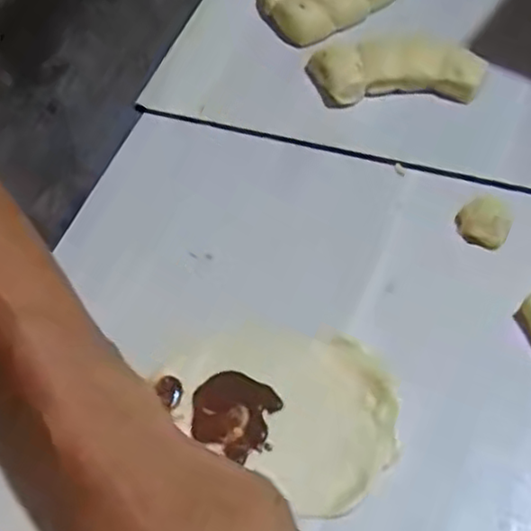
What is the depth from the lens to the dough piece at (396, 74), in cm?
52.4
